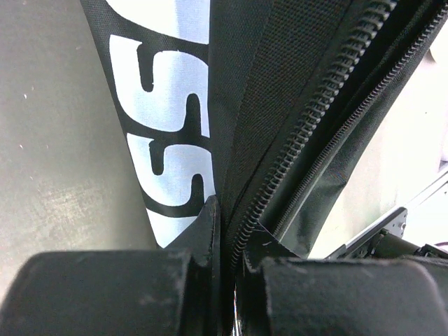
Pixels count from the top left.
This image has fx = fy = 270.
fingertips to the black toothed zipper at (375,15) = 4.2 inches
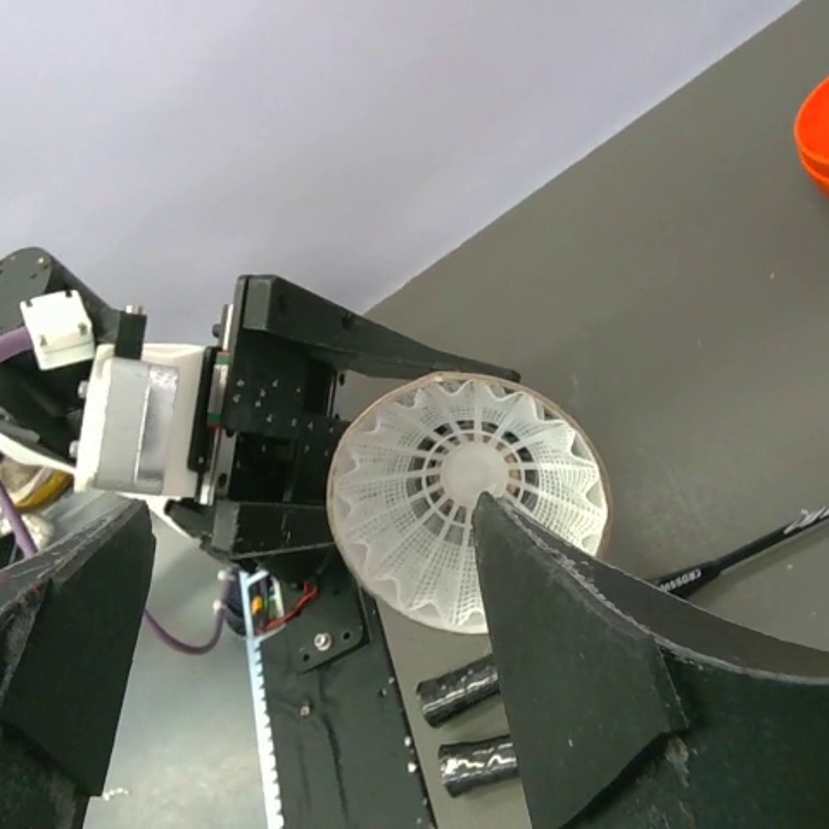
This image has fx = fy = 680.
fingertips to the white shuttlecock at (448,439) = 2.5 inches
